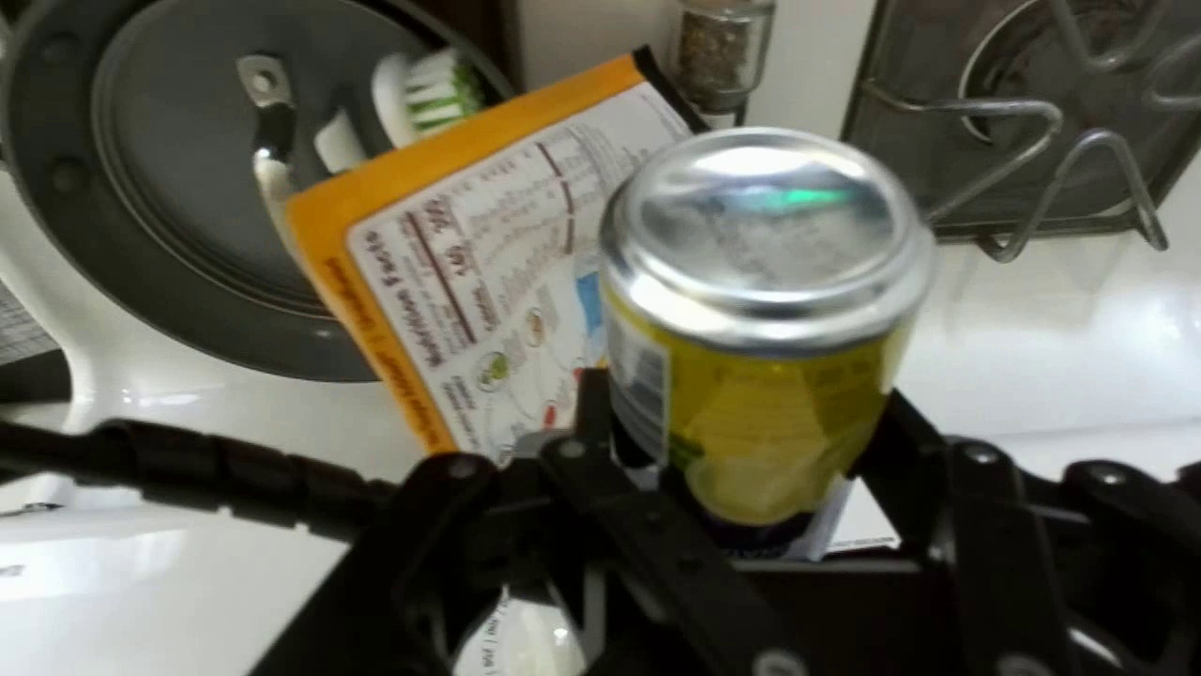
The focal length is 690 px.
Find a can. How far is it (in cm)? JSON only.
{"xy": [769, 240], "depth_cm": 11.1}
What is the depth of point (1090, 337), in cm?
49.1
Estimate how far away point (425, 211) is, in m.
0.212
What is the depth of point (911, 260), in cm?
10.7
